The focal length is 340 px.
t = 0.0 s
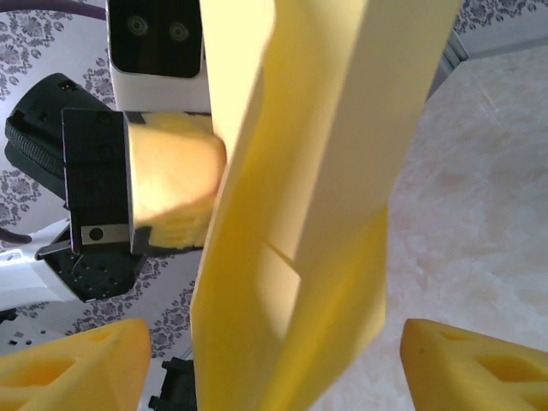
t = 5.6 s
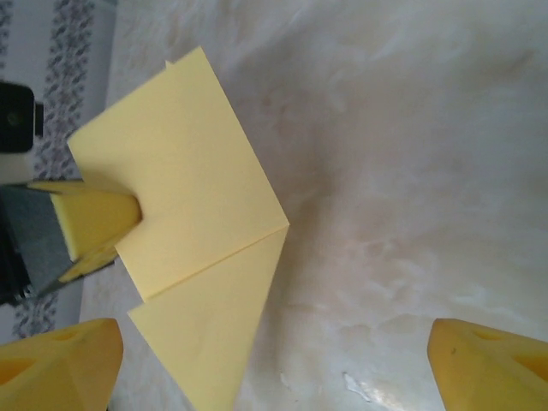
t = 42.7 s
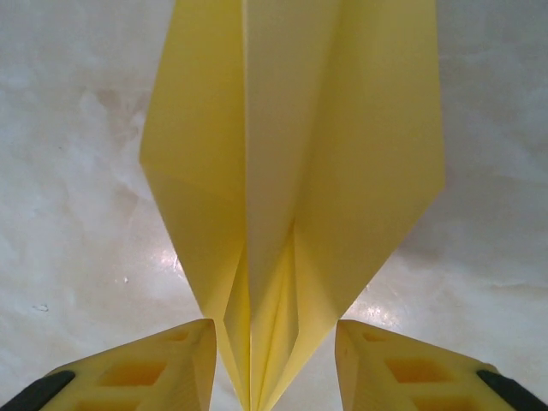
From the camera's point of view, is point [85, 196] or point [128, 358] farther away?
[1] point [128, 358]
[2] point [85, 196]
[2] point [85, 196]
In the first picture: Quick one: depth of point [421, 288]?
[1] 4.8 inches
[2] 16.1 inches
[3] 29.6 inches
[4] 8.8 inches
[2] 16.1 inches
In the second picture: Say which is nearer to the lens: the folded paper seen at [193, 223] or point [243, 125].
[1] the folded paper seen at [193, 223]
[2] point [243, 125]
[1] the folded paper seen at [193, 223]
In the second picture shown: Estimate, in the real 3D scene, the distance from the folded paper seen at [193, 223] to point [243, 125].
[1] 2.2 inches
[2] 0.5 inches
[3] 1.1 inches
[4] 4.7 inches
[4] 4.7 inches
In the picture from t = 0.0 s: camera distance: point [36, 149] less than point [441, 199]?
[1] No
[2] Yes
[2] Yes
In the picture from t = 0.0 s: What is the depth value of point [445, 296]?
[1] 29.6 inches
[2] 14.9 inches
[2] 14.9 inches
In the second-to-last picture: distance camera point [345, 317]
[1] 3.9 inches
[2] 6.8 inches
[2] 6.8 inches
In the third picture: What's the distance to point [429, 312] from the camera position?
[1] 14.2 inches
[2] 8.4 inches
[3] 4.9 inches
[3] 4.9 inches
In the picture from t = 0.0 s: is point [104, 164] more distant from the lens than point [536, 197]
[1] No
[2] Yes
[1] No
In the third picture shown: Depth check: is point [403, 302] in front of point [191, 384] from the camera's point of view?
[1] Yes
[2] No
[2] No
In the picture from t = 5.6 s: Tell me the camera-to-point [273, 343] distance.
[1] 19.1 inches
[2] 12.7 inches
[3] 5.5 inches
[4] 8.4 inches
[4] 8.4 inches
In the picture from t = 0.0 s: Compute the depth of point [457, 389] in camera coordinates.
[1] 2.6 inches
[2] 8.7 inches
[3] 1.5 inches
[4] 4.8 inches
[1] 2.6 inches
